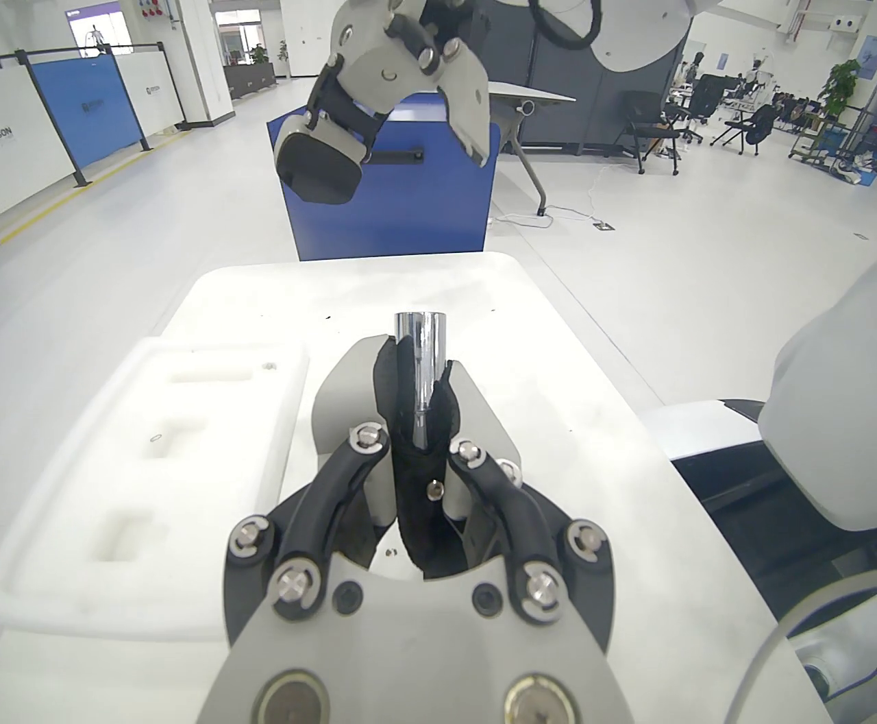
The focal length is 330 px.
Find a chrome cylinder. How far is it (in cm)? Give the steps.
Pixel: (421, 358)
Endpoints: (420, 312), (420, 448)
Size in the image = 448 - 312 = 136 px
Actual size ≈ 4.7 cm
Depth = focal length × actual size / size in the image = 330 × 4.7 / 136 = 11.4 cm
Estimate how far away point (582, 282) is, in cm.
179.4
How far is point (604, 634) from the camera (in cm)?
5.8
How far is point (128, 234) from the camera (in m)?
2.163
